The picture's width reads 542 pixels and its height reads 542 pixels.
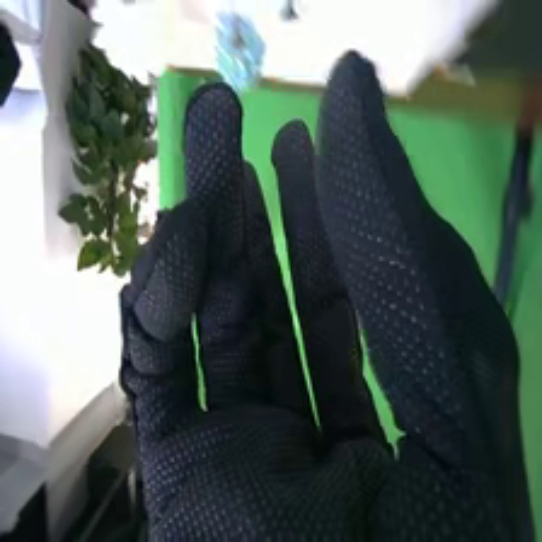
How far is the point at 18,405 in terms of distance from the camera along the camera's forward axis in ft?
7.957

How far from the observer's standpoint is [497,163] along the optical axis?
3.504 ft

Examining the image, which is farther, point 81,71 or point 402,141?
point 81,71

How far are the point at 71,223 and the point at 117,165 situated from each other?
0.505 m

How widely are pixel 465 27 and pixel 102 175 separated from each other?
2.990m

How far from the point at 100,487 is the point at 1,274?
1351 mm

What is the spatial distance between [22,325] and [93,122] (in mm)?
1169

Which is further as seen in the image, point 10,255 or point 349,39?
point 10,255

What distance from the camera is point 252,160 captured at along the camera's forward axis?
50.76 inches

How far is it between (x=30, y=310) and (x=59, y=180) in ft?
2.248

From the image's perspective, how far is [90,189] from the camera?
8.456 ft

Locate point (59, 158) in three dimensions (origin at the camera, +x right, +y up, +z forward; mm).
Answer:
(-1874, 544, 2367)

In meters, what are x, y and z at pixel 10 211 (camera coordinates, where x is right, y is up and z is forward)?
(-2.153, 0.265, 2.224)

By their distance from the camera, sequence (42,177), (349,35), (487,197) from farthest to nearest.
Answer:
(42,177) → (487,197) → (349,35)

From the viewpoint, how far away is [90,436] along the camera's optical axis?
2.763 metres

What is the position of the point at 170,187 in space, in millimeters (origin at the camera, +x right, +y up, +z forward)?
(-492, 219, 1302)

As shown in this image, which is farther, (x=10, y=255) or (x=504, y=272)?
(x=10, y=255)

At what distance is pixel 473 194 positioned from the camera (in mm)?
1106

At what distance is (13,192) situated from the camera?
87.01 inches

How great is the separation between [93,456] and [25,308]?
3.202 feet

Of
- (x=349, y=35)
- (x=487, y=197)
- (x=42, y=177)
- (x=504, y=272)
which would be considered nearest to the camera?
(x=349, y=35)

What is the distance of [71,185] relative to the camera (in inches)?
98.20

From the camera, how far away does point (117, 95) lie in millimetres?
2549
